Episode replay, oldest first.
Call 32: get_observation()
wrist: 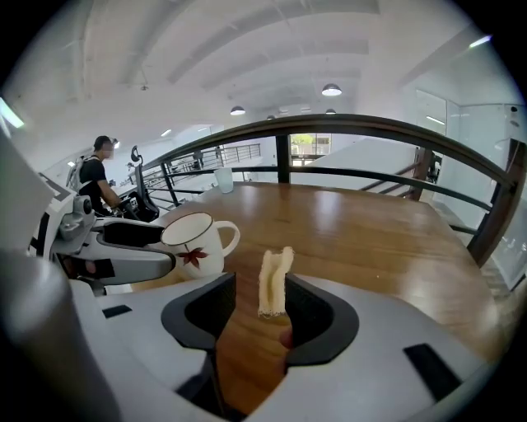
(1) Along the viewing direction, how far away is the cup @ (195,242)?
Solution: 0.146 m.
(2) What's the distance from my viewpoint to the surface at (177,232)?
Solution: 0.162 m.
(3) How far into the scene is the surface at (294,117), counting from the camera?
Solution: 0.440 m.
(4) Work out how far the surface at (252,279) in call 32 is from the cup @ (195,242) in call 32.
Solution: 0.101 m.
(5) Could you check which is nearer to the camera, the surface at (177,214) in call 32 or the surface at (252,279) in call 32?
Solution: The surface at (252,279) in call 32.
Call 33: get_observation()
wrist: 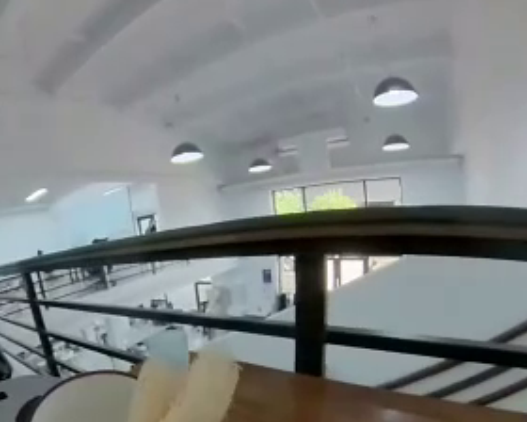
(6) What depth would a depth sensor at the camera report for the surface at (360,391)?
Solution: 0.422 m.
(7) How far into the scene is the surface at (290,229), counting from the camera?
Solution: 0.560 m.
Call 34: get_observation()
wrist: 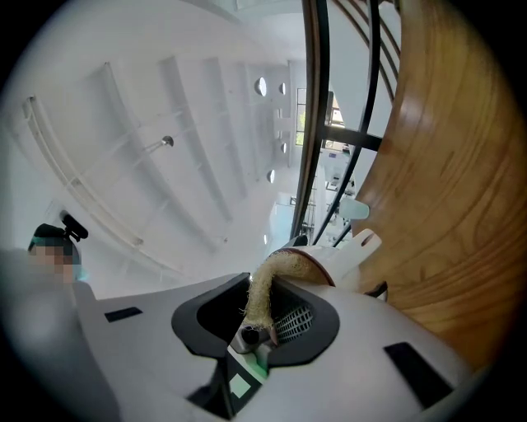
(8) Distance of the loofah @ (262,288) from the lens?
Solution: 0.090 m.
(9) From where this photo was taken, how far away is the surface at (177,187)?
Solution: 2.582 m.
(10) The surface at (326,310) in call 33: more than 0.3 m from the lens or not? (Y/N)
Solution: Y.
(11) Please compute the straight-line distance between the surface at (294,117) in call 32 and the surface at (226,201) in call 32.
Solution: 0.448 m.
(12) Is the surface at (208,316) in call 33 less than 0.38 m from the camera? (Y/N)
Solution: N.
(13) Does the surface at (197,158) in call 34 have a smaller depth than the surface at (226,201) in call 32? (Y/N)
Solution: N.
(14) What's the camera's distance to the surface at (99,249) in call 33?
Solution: 0.781 m.
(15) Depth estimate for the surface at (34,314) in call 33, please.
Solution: 1.108 m.
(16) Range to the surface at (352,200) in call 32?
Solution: 0.344 m.
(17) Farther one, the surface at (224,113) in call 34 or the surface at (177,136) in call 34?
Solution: The surface at (224,113) in call 34.
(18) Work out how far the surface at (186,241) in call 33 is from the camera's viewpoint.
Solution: 0.649 m.
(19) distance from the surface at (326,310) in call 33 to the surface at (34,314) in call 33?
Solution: 1.459 m.
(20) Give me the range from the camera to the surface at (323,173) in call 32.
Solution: 0.512 m.
